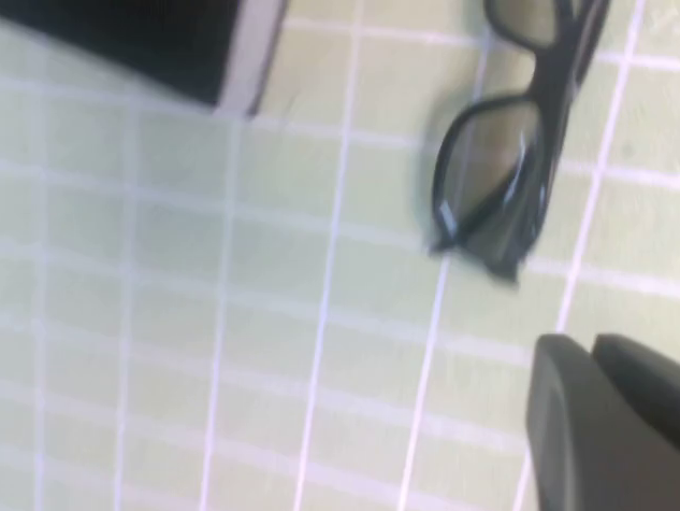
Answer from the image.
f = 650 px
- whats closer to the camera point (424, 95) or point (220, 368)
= point (424, 95)
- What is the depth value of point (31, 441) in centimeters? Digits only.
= 34.9
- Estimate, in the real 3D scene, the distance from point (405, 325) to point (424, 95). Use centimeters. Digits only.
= 9.6
